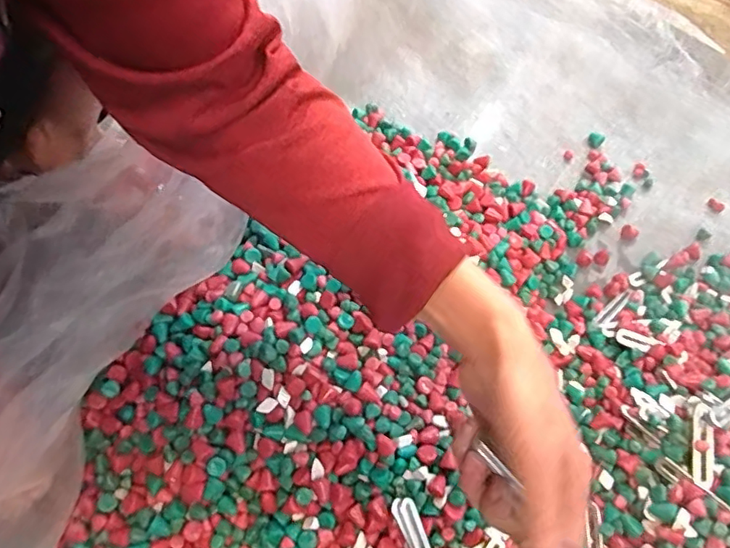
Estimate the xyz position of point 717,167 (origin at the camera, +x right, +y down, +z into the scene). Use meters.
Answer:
(0.377, -0.114, 0.590)

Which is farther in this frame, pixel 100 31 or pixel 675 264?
pixel 675 264

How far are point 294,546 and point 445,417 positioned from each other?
0.144 metres

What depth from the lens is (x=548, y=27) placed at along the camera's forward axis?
0.649m

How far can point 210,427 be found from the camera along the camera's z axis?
426mm

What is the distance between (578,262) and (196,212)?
363 millimetres

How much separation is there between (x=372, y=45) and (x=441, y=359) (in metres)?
0.356

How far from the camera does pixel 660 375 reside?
0.453 m

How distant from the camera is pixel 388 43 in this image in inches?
24.30

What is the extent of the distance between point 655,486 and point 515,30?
502mm

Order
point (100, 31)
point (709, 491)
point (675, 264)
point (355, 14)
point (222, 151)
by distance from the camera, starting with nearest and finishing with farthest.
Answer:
point (100, 31), point (222, 151), point (709, 491), point (675, 264), point (355, 14)

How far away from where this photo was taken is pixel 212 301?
47.1 cm

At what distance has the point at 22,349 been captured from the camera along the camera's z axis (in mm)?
363

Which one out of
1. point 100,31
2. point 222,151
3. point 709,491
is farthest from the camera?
point 709,491

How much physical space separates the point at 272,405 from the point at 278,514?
0.253 feet

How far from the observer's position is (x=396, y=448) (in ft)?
1.347

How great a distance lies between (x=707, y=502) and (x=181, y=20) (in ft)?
1.418

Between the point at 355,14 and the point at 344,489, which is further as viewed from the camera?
the point at 355,14

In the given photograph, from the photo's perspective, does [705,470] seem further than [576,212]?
No

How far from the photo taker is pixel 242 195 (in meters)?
0.332

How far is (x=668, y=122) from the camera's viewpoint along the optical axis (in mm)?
608

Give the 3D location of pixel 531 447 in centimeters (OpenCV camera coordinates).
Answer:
(8.1, 8.4, 26.7)

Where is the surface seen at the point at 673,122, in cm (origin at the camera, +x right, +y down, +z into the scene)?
(34.0, -16.6, 60.9)
